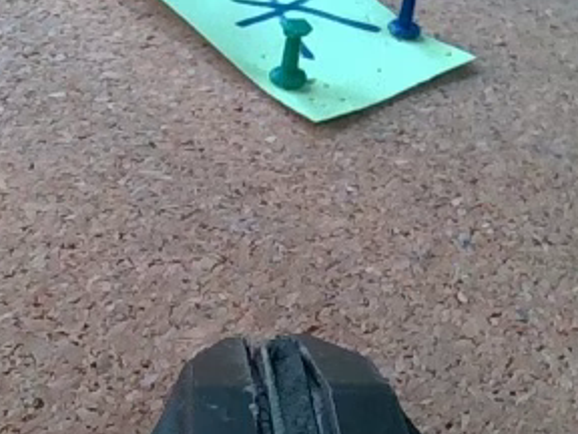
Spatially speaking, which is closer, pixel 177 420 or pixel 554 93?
pixel 177 420

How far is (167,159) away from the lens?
149mm

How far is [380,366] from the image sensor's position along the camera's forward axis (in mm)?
120

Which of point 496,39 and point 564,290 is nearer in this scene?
point 564,290

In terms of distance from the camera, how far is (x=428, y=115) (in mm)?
176

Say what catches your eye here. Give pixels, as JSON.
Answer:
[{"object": "green note", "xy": [287, 9]}]

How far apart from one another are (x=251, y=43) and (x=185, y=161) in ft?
0.152

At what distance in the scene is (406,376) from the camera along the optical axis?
0.392ft

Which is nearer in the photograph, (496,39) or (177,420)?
(177,420)

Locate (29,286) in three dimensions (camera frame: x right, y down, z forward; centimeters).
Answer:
(-4.0, 1.1, 11.9)

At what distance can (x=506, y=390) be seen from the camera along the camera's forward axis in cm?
12.1

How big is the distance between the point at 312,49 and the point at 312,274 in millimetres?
73

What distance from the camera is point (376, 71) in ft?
0.606

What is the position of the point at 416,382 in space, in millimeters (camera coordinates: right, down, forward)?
(19, 25, 119)

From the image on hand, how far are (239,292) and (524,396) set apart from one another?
4.6 centimetres

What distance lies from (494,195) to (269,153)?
4.4 centimetres

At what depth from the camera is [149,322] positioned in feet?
0.387

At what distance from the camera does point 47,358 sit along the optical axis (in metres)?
0.109
